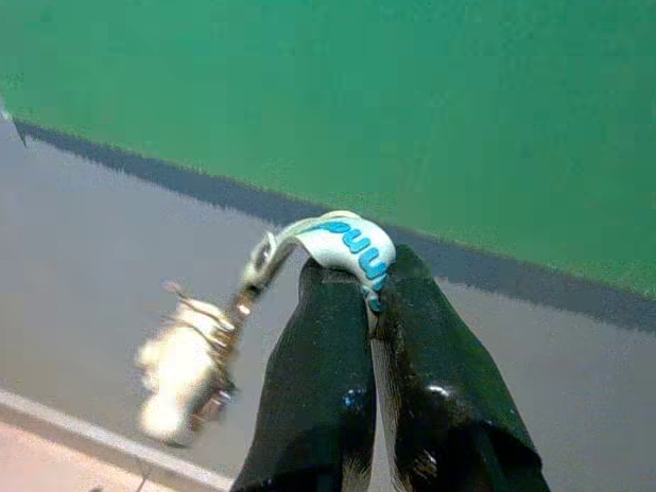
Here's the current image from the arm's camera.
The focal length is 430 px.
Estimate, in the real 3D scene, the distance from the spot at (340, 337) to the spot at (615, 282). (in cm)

22.2 cm

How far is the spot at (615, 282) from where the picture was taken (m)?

0.228 m

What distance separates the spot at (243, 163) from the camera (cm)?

25.6 cm

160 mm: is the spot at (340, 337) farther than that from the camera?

no

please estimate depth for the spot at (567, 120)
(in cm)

18.7 cm

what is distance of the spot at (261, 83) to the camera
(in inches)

8.7 in

